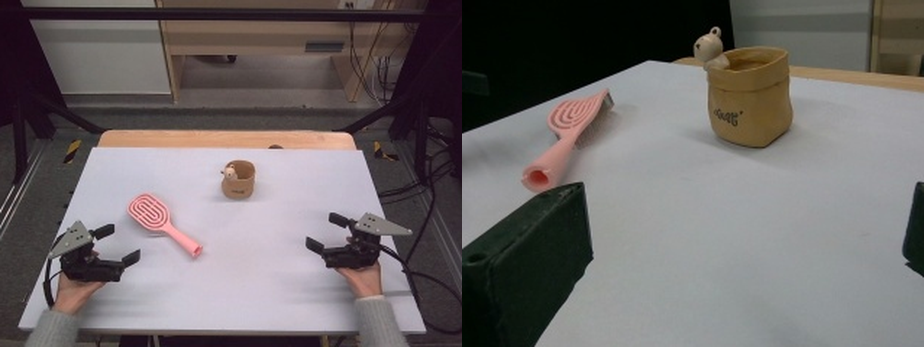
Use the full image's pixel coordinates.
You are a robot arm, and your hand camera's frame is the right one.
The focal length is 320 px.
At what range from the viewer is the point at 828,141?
0.29m

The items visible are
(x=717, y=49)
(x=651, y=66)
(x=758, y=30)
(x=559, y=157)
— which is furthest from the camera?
(x=758, y=30)

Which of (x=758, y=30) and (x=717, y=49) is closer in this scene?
(x=717, y=49)

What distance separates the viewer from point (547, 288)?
0.244 feet

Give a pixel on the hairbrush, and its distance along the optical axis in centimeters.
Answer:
[572, 130], 38.3 centimeters

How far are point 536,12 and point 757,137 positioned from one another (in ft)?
3.55

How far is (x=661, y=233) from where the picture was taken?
238 mm

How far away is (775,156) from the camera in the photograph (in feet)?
0.94

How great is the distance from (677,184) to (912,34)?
134.1 cm

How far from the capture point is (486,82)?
415 millimetres

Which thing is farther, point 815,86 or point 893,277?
point 815,86

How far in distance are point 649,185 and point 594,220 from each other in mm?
55

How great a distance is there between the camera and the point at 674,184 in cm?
28.7

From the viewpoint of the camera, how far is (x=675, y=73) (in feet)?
1.95

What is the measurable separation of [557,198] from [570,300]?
149mm

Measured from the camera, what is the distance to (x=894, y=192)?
0.21 m

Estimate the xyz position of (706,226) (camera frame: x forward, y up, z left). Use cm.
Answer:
(23.2, -3.8, -1.1)

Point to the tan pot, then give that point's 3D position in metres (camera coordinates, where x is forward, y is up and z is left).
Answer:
(748, 94), at (0.276, 0.069, -0.049)

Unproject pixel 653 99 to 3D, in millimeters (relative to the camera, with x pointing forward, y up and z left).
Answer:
(493, 111, 58)
